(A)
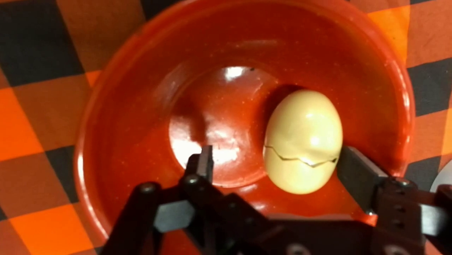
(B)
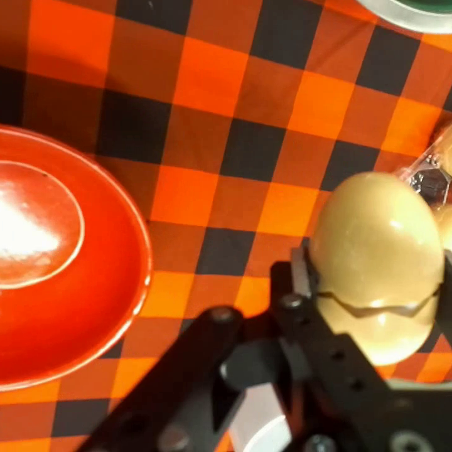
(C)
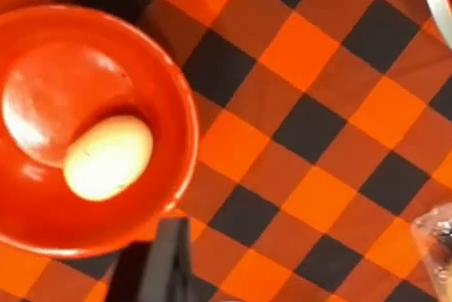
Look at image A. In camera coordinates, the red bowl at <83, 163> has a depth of 12.2 centimetres.
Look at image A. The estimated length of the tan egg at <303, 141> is 6.1 centimetres.
